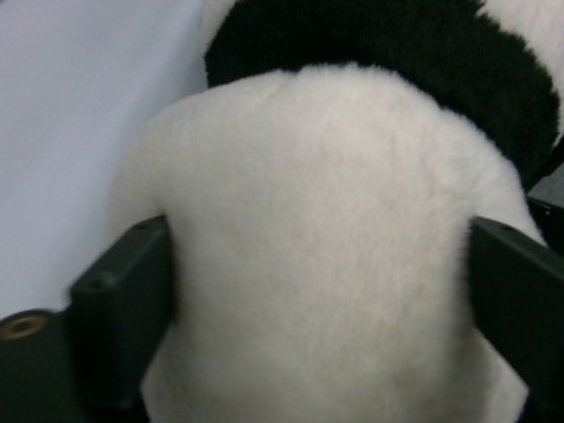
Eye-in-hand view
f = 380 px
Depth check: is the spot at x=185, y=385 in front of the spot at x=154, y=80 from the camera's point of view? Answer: yes
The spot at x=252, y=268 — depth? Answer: ~0.084 metres
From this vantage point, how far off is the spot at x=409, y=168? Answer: ~0.088 metres
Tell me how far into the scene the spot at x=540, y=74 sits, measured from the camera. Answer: ~0.119 metres
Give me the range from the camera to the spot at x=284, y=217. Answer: ~0.083 metres
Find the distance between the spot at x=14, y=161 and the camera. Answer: ~0.189 metres
